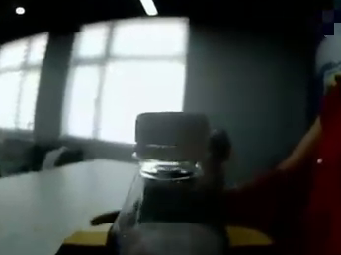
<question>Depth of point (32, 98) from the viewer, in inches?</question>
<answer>Estimated at 116in.</answer>
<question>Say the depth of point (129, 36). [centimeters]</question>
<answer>I'd estimate 272cm.</answer>
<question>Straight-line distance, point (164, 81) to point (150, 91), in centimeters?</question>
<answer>About 22cm, straight-line.</answer>
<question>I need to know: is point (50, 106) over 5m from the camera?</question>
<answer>No.</answer>
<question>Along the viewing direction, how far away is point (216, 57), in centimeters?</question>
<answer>Around 250cm.</answer>
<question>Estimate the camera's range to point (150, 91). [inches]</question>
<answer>Maybe 104in.</answer>
